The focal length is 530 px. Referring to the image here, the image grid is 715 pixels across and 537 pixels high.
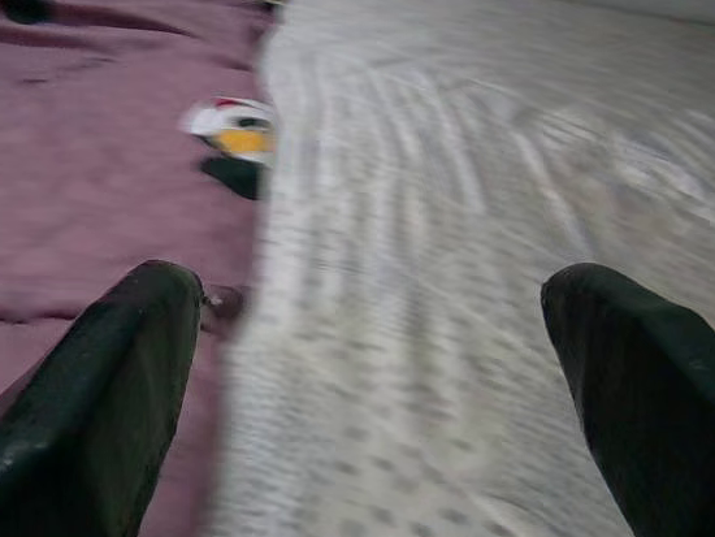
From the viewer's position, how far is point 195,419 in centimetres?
22.1

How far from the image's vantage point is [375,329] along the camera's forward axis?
0.966ft

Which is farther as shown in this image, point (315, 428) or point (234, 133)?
point (234, 133)

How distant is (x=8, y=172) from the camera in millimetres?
301

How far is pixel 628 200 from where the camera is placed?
471mm

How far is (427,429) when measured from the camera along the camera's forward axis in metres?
0.250

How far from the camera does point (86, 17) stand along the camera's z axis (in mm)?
509

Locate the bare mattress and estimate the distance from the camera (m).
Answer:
(479,242), 0.379 m

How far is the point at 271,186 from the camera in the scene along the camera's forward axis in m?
0.389

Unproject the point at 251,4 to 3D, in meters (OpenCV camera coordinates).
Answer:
(-0.141, -0.350, 0.685)

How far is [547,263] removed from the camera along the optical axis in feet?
1.222

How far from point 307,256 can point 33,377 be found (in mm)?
275

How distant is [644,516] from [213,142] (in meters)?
0.360

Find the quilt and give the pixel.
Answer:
(64, 164)

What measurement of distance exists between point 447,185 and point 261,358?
0.239m

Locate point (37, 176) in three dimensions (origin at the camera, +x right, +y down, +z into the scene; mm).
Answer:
(-189, -54, 303)

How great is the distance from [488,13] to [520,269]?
0.791m

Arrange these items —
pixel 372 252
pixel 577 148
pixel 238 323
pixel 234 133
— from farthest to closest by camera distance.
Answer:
pixel 577 148 → pixel 234 133 → pixel 372 252 → pixel 238 323

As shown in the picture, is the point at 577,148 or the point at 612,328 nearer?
the point at 612,328
